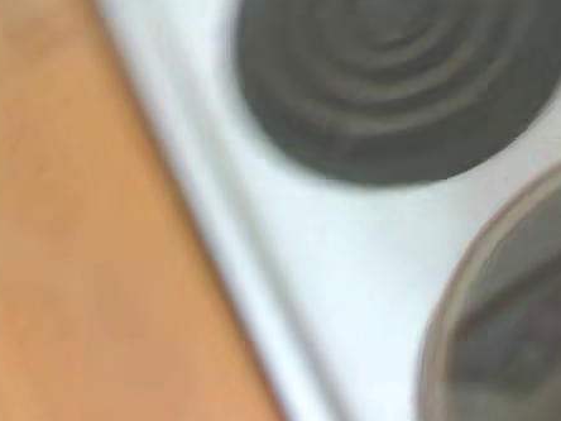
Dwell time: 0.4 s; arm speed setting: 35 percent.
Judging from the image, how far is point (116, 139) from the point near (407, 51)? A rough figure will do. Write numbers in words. Eighteen centimetres
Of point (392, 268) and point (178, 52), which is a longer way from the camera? Point (178, 52)
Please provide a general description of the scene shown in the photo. The photo is a blurry close-up of a white stovetop set beside an orange-brown, wood-like surface. A dark round burner with concentric rings is at the top, and part of a round, rimmed object with a dark, reflective-looking interior is visible at the lower right.
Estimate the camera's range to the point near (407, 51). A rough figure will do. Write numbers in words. Forty-three centimetres
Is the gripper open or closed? The gripper is not visible in the photo, so its state cannot be determined.
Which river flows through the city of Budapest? The Danube
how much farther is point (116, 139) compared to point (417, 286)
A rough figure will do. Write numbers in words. Six centimetres
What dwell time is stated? 0.4 s
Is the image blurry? Yes, it is blurry.
